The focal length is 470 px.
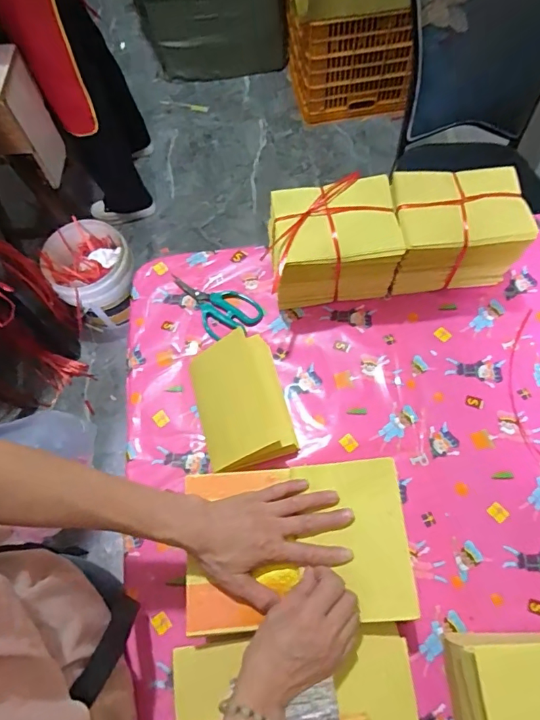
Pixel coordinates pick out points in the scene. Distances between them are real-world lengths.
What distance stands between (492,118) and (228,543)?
3.786 ft

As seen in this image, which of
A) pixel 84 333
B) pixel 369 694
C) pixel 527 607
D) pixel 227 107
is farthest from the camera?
pixel 227 107

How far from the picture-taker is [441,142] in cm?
119.6

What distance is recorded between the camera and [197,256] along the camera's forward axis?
73.6cm

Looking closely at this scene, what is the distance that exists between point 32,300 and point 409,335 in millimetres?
1050

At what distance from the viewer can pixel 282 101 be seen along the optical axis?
5.913 ft

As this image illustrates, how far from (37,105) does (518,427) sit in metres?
1.43

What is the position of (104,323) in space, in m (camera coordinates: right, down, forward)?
(-0.534, -0.117, 1.505)

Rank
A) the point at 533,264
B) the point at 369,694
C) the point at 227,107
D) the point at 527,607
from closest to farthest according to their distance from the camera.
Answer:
the point at 369,694 → the point at 527,607 → the point at 533,264 → the point at 227,107

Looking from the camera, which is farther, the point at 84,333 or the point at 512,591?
the point at 84,333

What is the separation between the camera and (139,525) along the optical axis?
42.3 cm

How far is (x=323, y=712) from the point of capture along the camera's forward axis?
454 mm

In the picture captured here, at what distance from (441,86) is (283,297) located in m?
0.76

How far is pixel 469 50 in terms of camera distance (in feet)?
3.29

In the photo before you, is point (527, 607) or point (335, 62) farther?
point (335, 62)

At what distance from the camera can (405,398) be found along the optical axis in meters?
0.64

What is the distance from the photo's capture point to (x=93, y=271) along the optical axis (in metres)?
1.41

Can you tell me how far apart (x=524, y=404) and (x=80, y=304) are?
3.803 ft

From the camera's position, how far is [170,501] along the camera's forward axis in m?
0.45

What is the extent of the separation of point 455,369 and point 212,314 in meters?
0.36

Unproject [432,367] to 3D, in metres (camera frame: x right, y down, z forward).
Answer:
(0.227, 0.011, 0.653)

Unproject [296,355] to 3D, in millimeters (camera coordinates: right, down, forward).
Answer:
(38, -6, 668)
